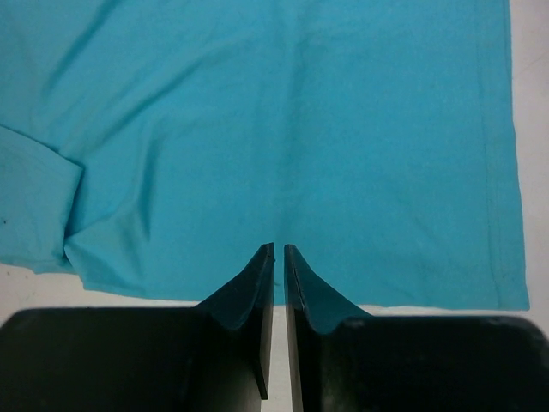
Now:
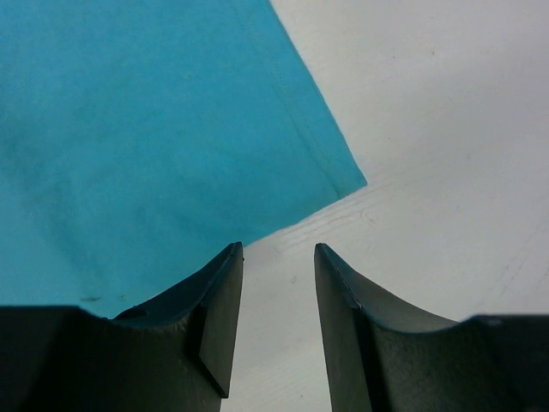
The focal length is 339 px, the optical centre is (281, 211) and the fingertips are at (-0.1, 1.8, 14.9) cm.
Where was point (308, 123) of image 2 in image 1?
[501, 238]
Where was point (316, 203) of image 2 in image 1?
[476, 303]
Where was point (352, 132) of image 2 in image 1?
[534, 262]
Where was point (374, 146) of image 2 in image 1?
out of view
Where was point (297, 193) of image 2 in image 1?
[464, 287]
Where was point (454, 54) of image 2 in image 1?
out of view
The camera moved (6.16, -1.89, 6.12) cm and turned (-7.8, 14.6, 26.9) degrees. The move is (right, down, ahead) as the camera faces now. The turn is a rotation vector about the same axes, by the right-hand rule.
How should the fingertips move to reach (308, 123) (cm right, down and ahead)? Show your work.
In image 1: (501, 238)
Lens distortion: small
With the camera's turn undone = (501, 238) rotated by (7.8, -14.6, -26.9) degrees = (379, 119)
Shift in x = 379 − 308 = 71 px
Pixels from centre = 379 − 281 = 98 px
Depth = (focal length × move right − pixels from centre × move ahead) / shift = (339 × 6.16 − 98 × 6.12) / 71 = (2088.24 − 599.76) / 71 = 1488.48 / 71 = 21.0 cm
Right of the camera = (x − centre x) × depth / focal length = (308 − 281) × 21.0 / 339 = 1.7 cm
Down from the camera = (y − centre y) × depth / focal length = (123 − 211) × 21.0 / 339 = -5.5 cm
Offset = (right, down, depth) − fingertips = (1.7, -5.5, 21.0) − (-0.1, 1.8, 14.9) = (1.8, -7.3, 6.1) cm
Between the fingers? no
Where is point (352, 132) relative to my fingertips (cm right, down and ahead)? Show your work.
In image 1: (534, 262)
Lens distortion: too large to triangulate
Depth by eye ≈ 20.7 cm
Right of the camera = (x − centre x) × depth / focal length = (352 − 281) × 20.7 / 339 = 4.3 cm
Down from the camera = (y − centre y) × depth / focal length = (132 − 211) × 20.7 / 339 = -4.8 cm
Offset = (right, down, depth) − fingertips = (4.3, -4.8, 20.7) − (-0.1, 1.8, 14.9) = (4.4, -6.6, 5.8) cm
Between the fingers? no
